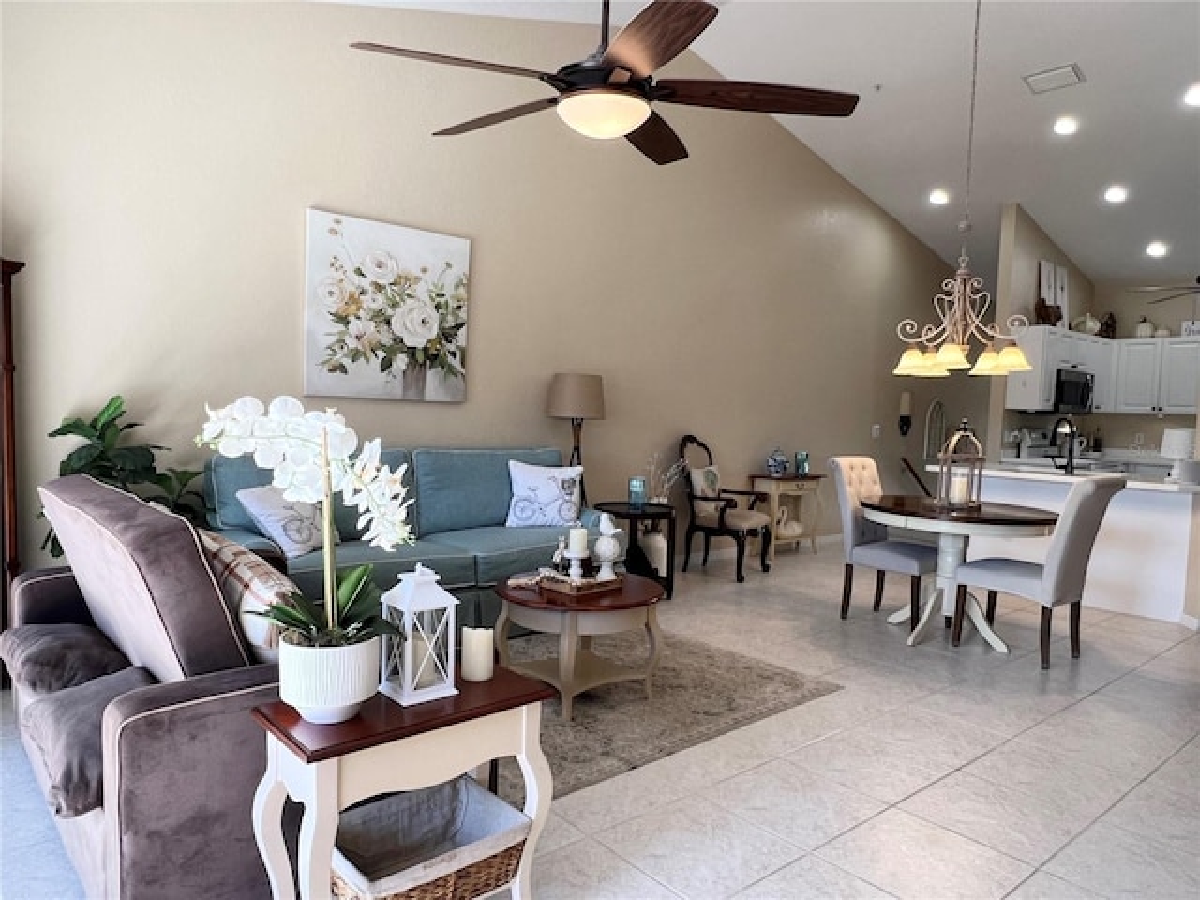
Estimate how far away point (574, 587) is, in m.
3.176
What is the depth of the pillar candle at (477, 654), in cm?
181.5
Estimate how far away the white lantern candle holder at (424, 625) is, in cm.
172.9
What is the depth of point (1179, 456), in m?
4.863
